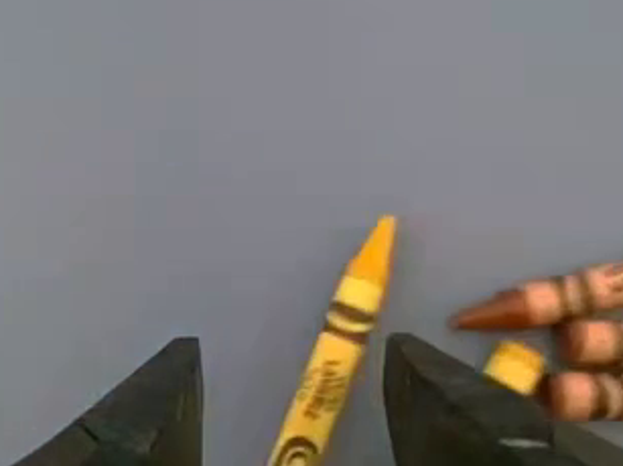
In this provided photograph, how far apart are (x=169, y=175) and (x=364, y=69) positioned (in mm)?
46

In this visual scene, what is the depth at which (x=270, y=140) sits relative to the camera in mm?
137

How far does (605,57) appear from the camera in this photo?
0.142 meters

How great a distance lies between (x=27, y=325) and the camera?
129mm

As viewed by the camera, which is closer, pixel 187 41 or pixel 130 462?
pixel 130 462

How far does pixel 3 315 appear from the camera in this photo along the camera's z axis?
130 mm

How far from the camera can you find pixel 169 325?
130 mm

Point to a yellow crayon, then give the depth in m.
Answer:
(307, 424), 0.120 m

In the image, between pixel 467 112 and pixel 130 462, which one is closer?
pixel 130 462

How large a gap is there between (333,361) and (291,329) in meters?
0.012

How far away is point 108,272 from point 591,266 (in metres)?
0.094

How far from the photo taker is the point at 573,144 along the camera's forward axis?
0.138 meters

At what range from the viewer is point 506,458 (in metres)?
0.070

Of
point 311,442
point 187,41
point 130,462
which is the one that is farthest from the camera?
point 187,41

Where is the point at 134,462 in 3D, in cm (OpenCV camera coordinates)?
(-1.8, 2.3, 6.3)

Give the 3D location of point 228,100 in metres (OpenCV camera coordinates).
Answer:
(-0.018, -0.028, 0.139)

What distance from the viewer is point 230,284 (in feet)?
0.431

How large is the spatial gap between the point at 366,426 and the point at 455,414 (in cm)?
4.9
